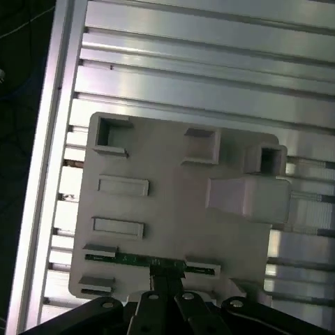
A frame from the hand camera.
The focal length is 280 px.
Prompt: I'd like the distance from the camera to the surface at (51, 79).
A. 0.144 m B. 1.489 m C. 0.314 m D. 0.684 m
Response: C

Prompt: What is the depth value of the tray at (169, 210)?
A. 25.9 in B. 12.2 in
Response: B

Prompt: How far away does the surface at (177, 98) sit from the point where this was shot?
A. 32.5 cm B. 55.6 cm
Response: A

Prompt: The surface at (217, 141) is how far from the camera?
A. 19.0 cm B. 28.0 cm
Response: B

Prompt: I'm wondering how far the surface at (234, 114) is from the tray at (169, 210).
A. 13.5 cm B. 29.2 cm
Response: A

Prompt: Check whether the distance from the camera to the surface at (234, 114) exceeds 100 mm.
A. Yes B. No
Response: A

